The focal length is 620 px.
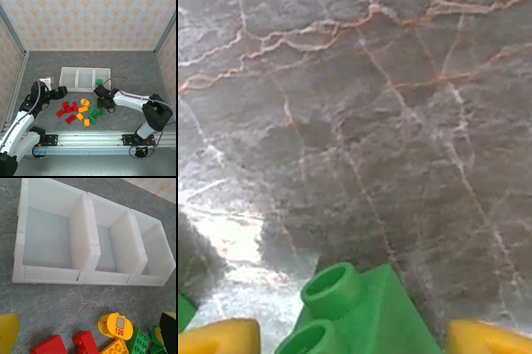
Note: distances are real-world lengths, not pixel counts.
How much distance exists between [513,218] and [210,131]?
2.17 inches

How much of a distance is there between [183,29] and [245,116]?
0.018 m

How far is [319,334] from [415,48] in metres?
0.047

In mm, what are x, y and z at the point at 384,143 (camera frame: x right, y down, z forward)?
(5, -6, 106)

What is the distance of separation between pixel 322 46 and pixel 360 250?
37mm

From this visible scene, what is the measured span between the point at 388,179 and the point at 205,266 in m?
0.039

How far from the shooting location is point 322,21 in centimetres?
10.0

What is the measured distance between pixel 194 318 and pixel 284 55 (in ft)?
0.181

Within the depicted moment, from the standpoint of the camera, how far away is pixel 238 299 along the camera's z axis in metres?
0.120

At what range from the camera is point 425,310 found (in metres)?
0.115

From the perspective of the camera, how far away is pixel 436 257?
0.365ft

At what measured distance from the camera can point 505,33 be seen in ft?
0.318

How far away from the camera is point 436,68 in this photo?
0.100 m

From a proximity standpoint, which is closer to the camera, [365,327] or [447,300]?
[365,327]

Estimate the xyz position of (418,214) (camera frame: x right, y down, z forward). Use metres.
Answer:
(0.011, 0.006, 0.109)

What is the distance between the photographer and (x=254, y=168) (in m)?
0.111

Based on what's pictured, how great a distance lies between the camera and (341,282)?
0.329 ft

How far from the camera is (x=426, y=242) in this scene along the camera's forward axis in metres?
0.111

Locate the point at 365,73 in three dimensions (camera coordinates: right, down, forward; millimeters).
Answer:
(2, -17, 102)
